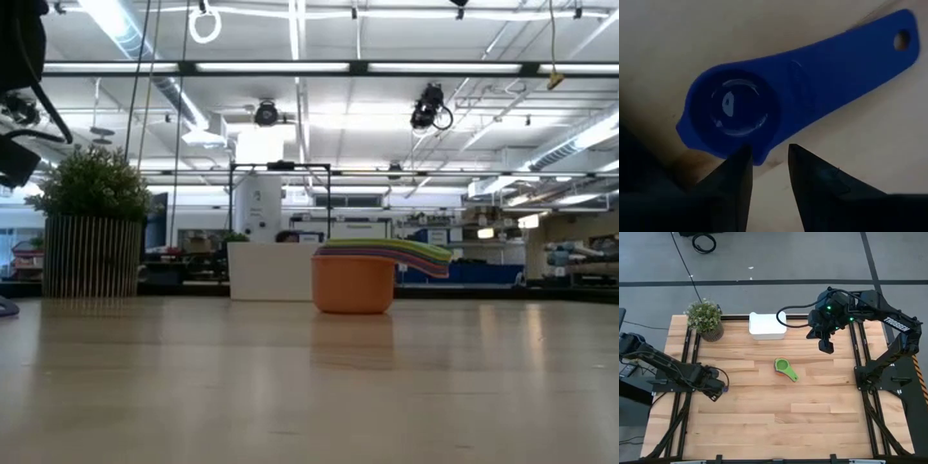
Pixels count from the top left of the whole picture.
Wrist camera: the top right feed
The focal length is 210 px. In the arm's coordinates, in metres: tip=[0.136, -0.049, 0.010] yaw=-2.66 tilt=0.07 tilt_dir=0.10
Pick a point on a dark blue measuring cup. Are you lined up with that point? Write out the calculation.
Dark blue measuring cup: at (740, 113)
Where the gripper would land: (773, 149)
Offset right in the image: about -0.019 m
Offset up in the image: about 0.017 m
Image right, in the arm's axes = (cos(yaw), sin(yaw)) = (cos(-2.66), sin(-2.66)) = (-0.886, -0.463)
Image up, in the arm's axes = (-sin(yaw), cos(yaw)) = (0.463, -0.886)
Move = offset right * image right + offset up * image up = -0.019 * (-0.886, -0.463) + 0.017 * (0.463, -0.886) = (0.025, -0.006) m
New position = tip + move = (0.136, -0.049) + (0.025, -0.006) = (0.161, -0.055) m
Length of the move = sqrt(0.025^2 + (-0.006)^2) = 0.026 m
Lined up (within 0.02 m)? 0.026 >= 0.02, so no
